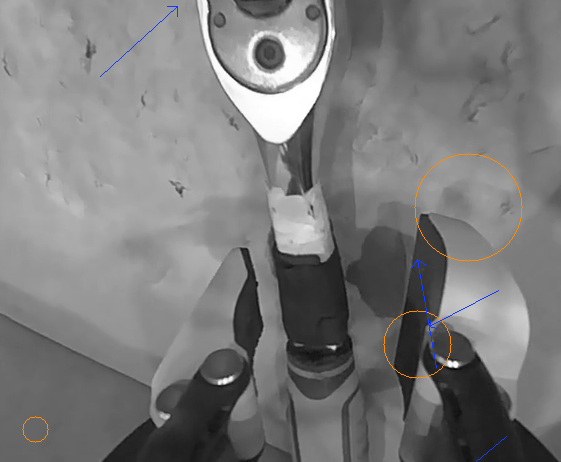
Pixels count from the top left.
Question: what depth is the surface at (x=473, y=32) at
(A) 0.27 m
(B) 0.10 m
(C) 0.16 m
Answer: B

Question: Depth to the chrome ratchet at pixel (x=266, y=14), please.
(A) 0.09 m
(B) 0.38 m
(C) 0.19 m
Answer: A

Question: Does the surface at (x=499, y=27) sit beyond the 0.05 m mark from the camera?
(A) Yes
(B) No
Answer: A

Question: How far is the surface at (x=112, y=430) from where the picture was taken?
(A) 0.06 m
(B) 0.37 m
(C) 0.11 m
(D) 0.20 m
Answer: D

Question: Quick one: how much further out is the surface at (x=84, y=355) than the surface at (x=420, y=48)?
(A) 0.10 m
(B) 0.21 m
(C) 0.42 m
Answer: A

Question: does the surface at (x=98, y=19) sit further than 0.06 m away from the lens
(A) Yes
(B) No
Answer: A

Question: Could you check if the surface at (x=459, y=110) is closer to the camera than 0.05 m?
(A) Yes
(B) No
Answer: B

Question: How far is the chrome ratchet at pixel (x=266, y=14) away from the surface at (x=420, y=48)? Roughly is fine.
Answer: 0.04 m.

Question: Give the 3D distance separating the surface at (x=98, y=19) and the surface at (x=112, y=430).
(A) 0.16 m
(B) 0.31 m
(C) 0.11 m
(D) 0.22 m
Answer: A

